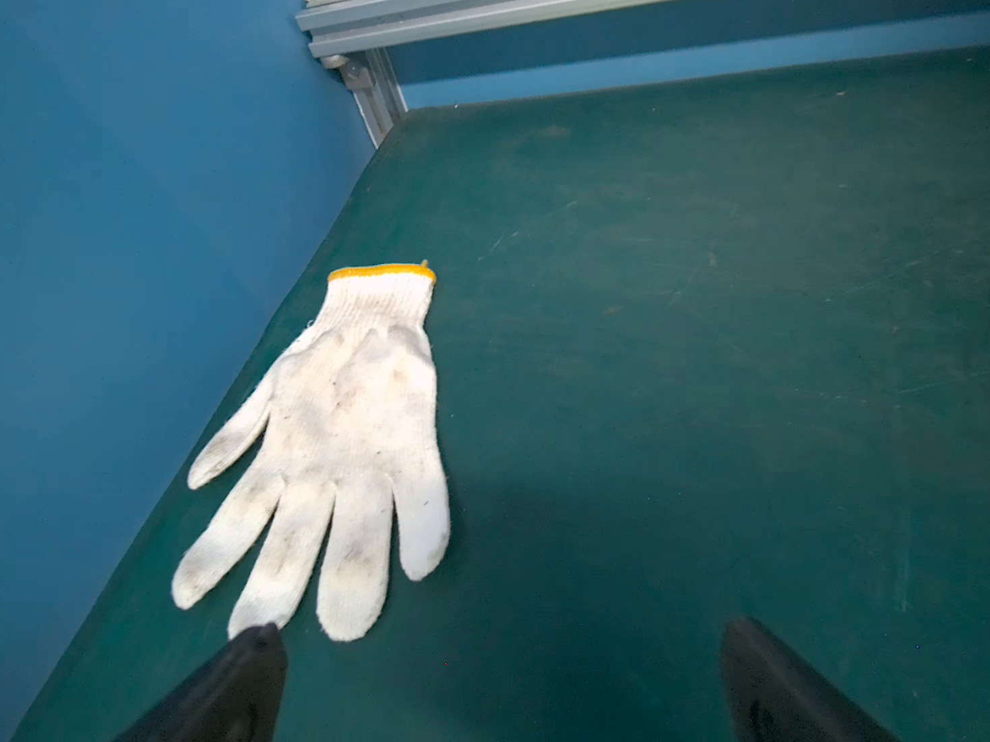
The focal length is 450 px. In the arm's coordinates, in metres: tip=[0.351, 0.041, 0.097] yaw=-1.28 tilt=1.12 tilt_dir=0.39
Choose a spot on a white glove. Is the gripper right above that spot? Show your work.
White glove: at (341, 437)
Spot straight below the gripper: (555, 666)
Gap right in the image ≈ -0.102 m
Gap up in the image ≈ 0.095 m
Image right, in the arm's axes = (cos(yaw), sin(yaw)) = (cos(-1.28), sin(-1.28)) = (0.287, -0.958)
Image up, in the arm's axes = (-sin(yaw), cos(yaw)) = (0.958, 0.287)
Move = gap right * image right + gap up * image up = -0.102 * (0.287, -0.958) + 0.095 * (0.958, 0.287) = (0.062, 0.125) m
New position = tip + move = (0.351, 0.041) + (0.062, 0.125) = (0.413, 0.166) m
Distance to move = sqrt(0.062^2 + 0.125^2) = 0.140 m
Lined up (within 0.02 m)? 0.140 >= 0.02, so no
